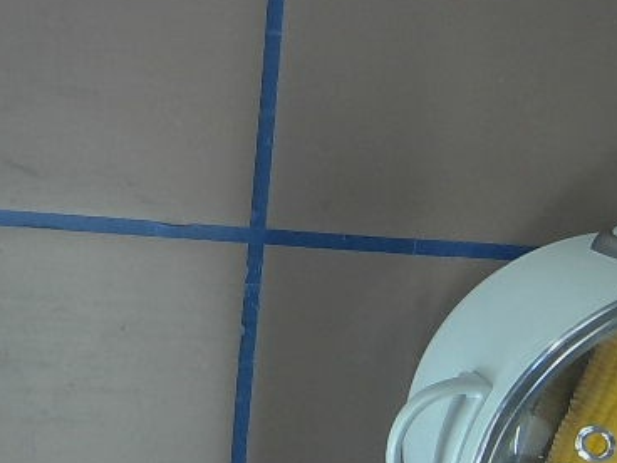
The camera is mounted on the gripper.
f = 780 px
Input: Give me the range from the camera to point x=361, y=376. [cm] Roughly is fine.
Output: 50 cm, roughly.
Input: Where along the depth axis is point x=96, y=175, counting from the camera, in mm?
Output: It's 461 mm away.
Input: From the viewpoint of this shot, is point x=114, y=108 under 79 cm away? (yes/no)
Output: yes
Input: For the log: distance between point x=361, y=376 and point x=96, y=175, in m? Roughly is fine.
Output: About 0.21 m apart.
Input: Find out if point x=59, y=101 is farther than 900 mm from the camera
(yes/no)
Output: no
